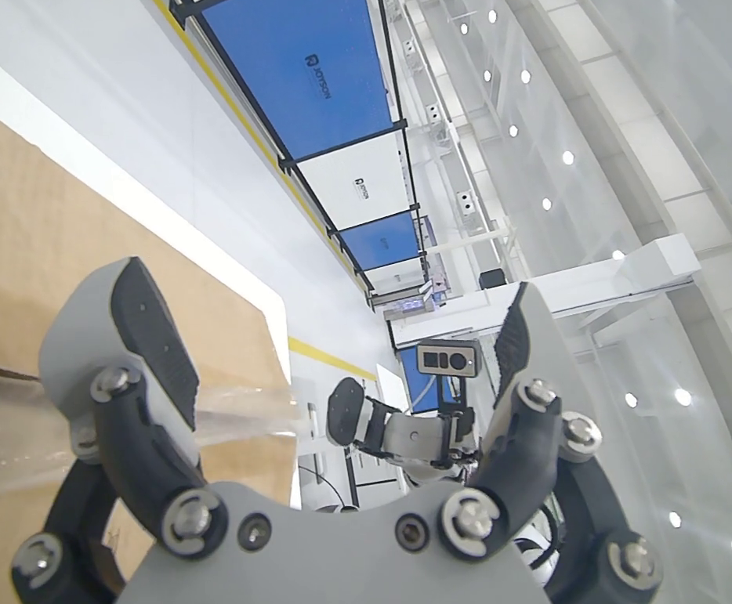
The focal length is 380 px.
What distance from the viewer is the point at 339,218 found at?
163.33 inches

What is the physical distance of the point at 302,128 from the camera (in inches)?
112.05

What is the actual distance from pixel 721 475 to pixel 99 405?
6663mm

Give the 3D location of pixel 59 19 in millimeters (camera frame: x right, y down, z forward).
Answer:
(-1053, -965, 1066)

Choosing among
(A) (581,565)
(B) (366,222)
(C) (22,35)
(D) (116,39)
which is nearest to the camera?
(A) (581,565)

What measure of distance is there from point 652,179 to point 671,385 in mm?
2707

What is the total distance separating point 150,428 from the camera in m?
0.076

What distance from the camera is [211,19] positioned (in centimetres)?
193.7

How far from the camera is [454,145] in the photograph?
6681 mm

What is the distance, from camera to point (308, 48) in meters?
2.240

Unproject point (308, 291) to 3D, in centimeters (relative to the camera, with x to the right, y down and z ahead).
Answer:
(-48.8, -9.7, 318.9)

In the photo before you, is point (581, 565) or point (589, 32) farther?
point (589, 32)

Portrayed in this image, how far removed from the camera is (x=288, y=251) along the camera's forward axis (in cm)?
292.9

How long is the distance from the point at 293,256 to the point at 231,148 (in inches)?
40.04

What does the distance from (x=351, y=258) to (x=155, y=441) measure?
4.949 m

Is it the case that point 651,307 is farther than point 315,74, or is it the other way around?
point 651,307

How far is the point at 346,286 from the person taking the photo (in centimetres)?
467.2
